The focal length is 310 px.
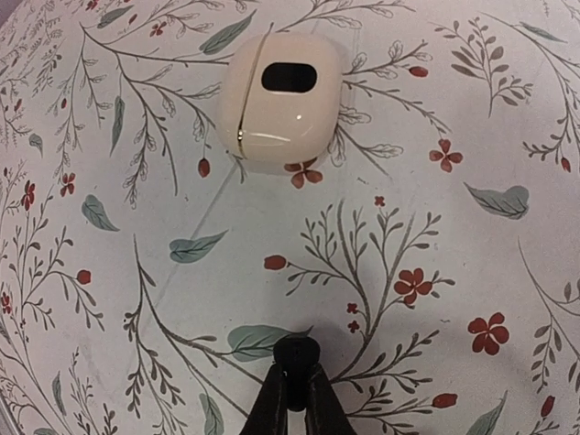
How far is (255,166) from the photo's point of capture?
0.121m

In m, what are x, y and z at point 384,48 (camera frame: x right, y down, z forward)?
(0.041, -0.074, 0.118)

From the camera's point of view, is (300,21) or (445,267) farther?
(300,21)

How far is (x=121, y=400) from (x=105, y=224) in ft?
0.282

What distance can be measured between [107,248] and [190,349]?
0.062 metres

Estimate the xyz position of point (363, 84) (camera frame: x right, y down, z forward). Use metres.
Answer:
(0.030, -0.054, 0.117)

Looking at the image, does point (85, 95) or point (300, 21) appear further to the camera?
point (85, 95)

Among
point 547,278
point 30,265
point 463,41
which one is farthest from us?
point 30,265

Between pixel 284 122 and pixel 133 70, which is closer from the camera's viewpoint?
pixel 284 122

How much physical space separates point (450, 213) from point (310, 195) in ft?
0.171

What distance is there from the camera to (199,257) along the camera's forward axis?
0.392ft

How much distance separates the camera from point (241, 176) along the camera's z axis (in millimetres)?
121

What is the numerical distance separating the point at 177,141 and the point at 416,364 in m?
0.133

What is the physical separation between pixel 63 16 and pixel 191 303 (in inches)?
10.96

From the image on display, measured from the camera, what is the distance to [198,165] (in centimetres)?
12.6

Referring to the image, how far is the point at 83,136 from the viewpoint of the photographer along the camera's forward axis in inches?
5.79

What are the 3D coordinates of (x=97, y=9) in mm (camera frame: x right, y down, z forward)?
(-150, -162, 174)

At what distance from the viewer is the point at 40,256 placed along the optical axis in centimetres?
14.2

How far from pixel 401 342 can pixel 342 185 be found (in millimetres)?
61

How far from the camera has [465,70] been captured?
0.109 m

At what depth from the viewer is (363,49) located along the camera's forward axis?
120 mm

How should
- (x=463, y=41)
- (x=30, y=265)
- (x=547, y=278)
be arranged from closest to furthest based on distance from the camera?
(x=547, y=278)
(x=463, y=41)
(x=30, y=265)

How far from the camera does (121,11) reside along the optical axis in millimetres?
164
